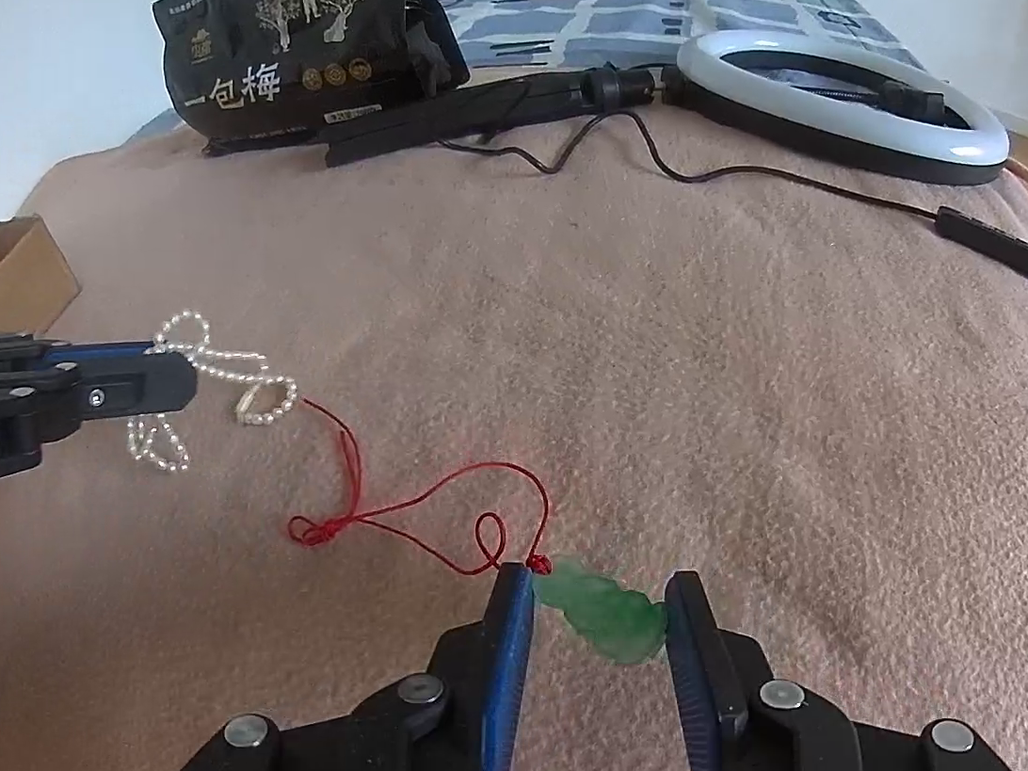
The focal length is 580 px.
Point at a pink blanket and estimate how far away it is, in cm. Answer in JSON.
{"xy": [776, 390], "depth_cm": 18.6}
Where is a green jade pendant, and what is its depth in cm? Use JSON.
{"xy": [606, 608], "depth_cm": 11.7}
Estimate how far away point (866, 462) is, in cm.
16.7
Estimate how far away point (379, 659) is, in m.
0.14
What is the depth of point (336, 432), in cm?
18.3
